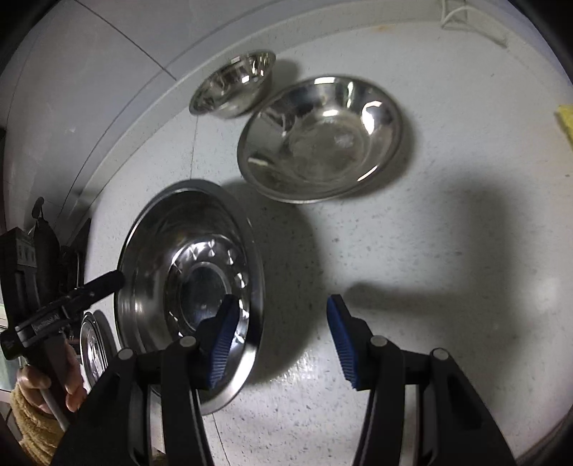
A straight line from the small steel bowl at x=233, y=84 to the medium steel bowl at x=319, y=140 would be 17.6 cm long.
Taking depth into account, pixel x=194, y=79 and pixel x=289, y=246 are 32.3 cm apart.
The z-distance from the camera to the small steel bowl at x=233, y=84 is 23.6 cm.
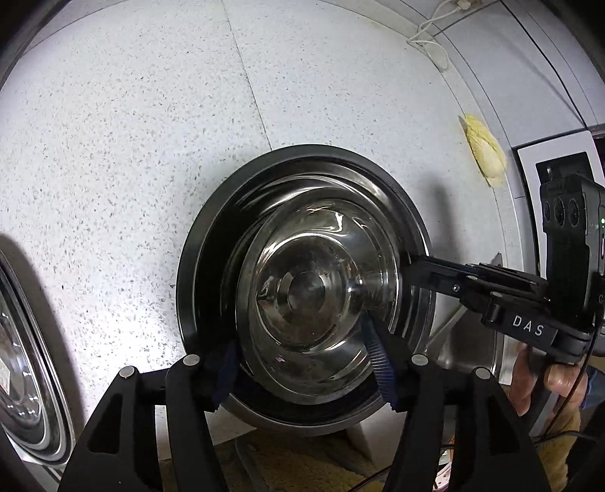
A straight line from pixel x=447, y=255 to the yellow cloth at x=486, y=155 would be 32.1 cm long.
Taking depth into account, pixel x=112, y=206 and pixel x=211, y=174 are 7.8 cm apart.
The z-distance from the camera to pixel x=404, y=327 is 16.7 cm.
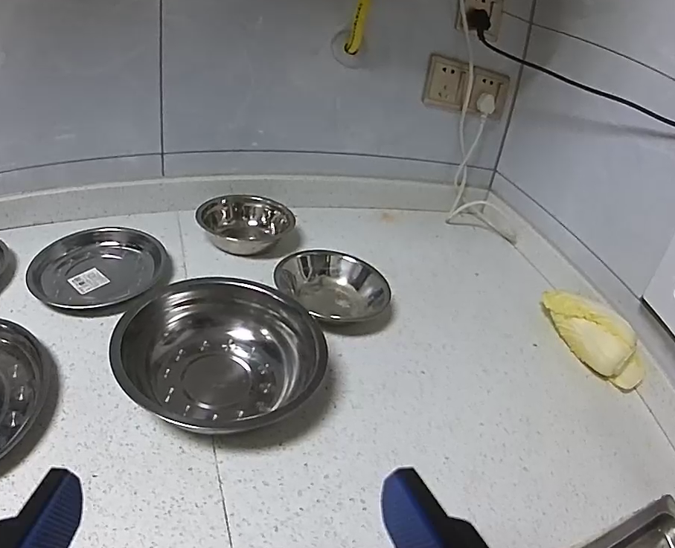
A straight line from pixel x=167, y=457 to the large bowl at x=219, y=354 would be 12.5 cm long.
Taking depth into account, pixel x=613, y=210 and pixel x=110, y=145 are 71.7 cm apart.
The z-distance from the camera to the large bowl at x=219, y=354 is 42.3 cm.
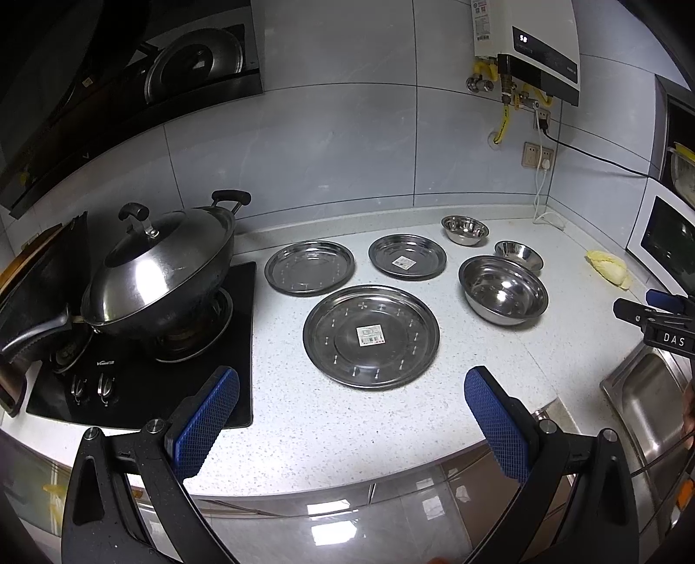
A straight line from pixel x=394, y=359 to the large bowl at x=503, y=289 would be 28.9 cm long.
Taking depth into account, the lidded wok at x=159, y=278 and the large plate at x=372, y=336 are 32.5 cm apart.
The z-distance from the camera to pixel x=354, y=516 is 73.5 cm.
